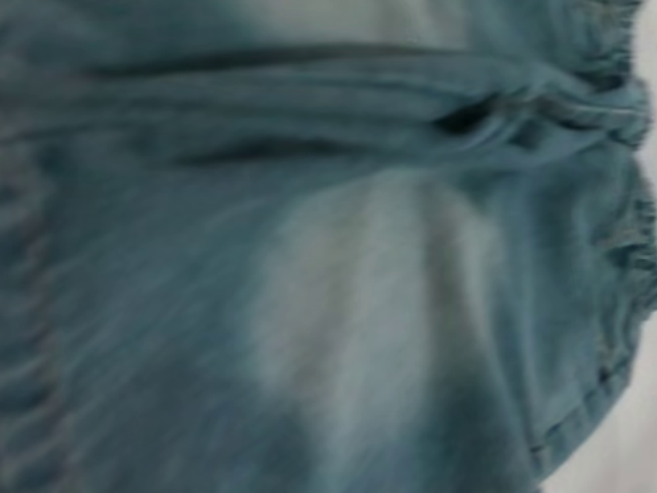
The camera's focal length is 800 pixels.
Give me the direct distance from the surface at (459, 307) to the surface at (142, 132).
About 18.0 cm
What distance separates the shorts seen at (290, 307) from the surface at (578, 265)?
About 24.9 cm
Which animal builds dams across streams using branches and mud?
The beaver
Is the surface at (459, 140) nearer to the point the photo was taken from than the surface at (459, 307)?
Yes
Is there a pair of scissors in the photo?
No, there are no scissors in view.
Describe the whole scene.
A blurry close-up shows a blue denim garment with faded, lighter patches and a gathered waistband at the right. It lies on a whitish surface, which shows along the right edge of the photo.
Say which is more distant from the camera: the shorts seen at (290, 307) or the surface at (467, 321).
The surface at (467, 321)
